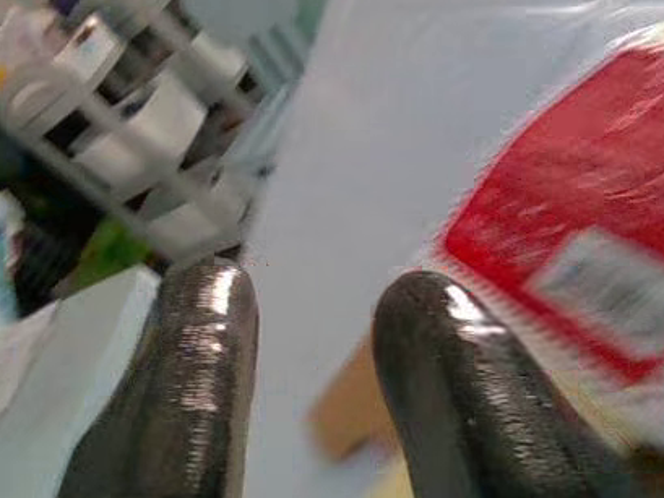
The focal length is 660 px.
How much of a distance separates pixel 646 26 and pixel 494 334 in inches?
7.10

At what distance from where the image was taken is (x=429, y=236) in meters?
0.21

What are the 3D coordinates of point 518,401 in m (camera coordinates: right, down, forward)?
(0.019, 0.016, 0.070)

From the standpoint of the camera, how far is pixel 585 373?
5.45 inches

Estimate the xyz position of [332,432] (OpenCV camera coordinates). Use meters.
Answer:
(0.000, 0.050, 0.182)

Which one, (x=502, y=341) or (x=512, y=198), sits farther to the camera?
(x=512, y=198)

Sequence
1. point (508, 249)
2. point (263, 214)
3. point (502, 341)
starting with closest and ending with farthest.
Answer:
point (502, 341)
point (508, 249)
point (263, 214)

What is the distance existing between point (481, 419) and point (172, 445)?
31mm

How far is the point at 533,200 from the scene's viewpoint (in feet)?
0.58

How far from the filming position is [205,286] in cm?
8.4

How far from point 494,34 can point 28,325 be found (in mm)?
1171

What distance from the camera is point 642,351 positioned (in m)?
0.13

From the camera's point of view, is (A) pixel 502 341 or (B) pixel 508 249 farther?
(B) pixel 508 249

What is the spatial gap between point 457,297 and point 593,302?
7.7cm

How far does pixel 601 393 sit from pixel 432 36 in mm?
245

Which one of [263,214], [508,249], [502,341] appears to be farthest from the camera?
[263,214]

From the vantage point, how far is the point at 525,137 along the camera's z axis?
0.20 m

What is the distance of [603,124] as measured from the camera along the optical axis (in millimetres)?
179

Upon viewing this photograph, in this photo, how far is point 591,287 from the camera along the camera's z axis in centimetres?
15.0

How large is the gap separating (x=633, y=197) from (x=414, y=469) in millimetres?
102

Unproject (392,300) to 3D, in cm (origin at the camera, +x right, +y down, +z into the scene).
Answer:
(0.8, 0.7, 9.2)

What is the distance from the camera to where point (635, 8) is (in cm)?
22.9
